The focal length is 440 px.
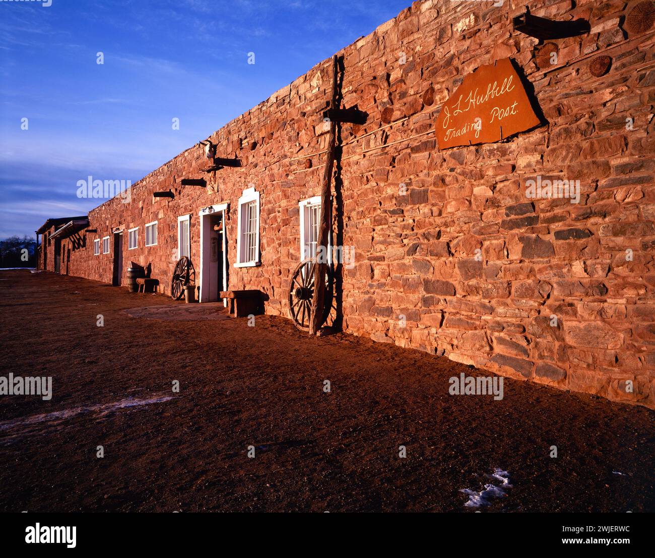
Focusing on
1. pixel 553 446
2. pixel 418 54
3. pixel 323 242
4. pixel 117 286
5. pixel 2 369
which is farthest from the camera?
pixel 117 286

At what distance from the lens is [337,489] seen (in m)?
2.54

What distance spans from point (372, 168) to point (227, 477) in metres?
5.04

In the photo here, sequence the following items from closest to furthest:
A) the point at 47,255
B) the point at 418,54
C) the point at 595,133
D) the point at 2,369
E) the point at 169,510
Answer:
the point at 169,510
the point at 595,133
the point at 2,369
the point at 418,54
the point at 47,255

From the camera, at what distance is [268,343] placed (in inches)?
266

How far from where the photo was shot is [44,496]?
8.04ft

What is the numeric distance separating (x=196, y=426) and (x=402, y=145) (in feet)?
14.8

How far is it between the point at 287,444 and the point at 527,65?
14.6 feet

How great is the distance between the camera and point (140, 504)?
7.79ft

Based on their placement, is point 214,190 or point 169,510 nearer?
point 169,510

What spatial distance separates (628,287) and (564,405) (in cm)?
115

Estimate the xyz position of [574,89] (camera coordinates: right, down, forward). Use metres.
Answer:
(2.35, -1.81, 4.21)

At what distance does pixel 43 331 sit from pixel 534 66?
832 centimetres

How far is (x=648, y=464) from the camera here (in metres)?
2.82

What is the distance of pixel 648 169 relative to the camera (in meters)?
3.69

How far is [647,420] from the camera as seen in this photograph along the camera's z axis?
3.42m

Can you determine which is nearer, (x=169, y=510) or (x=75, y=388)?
(x=169, y=510)

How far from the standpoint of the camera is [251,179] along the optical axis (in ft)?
32.7

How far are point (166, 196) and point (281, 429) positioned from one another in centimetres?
1262

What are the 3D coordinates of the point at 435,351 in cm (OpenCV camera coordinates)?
(134, 90, 548)

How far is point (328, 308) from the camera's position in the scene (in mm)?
7434

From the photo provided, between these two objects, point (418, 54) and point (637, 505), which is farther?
point (418, 54)

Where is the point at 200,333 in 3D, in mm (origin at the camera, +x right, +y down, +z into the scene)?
(-2162, 924, 7535)
